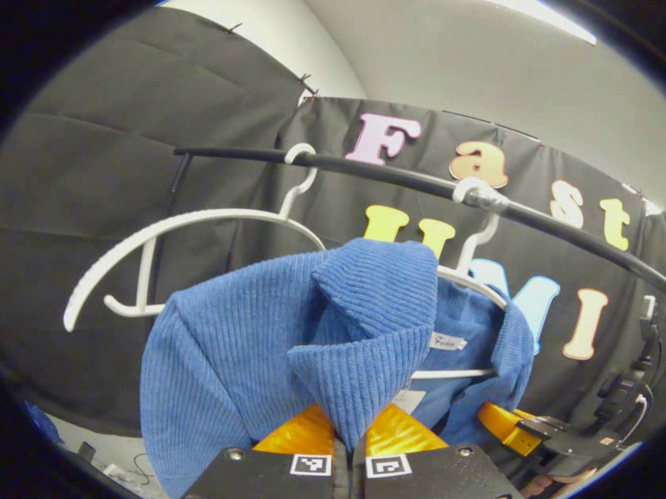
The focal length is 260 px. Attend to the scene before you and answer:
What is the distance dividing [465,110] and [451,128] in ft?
6.372

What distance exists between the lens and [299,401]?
141mm

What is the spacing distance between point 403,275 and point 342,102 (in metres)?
1.323

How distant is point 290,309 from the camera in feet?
0.479

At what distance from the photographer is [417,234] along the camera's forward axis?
877 millimetres

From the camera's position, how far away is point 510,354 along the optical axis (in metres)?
0.185

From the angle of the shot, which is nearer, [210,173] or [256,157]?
[256,157]

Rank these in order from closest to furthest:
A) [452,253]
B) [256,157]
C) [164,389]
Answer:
[164,389]
[256,157]
[452,253]

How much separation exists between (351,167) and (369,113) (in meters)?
1.052

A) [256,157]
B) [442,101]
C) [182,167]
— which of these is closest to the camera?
[256,157]

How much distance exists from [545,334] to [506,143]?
830 mm

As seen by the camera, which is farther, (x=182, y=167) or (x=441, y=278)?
(x=182, y=167)

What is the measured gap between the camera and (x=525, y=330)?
0.656ft

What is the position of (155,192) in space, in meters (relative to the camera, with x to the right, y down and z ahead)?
(-0.621, -0.234, 0.706)

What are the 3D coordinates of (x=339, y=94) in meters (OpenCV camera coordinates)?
(0.038, -1.556, 1.835)

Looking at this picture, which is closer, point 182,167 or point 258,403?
point 258,403

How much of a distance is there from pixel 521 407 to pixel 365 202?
41.38 inches

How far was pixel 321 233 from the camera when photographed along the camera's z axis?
3.211 ft

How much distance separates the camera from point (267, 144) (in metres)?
1.097

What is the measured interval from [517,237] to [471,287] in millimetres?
706

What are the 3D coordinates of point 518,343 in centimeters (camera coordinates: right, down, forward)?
(19.1, 10.8, 19.2)

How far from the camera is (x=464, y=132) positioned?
0.869 m

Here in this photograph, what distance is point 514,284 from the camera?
2.131 ft
